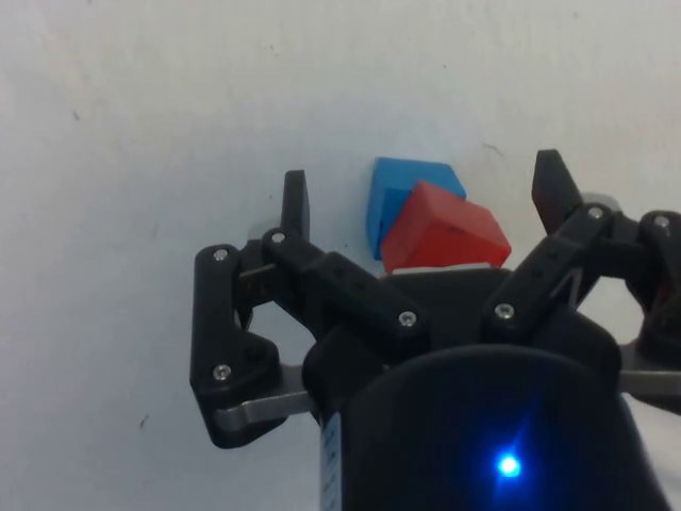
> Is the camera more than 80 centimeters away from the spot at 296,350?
no
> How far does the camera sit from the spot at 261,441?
It's 53.3 centimeters away.
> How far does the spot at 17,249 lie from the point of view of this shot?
43.6 centimeters, roughly.
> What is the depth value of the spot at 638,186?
Its depth is about 43.7 centimeters.
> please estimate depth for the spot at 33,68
37.7 centimeters or so.
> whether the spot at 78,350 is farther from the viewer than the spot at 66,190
yes
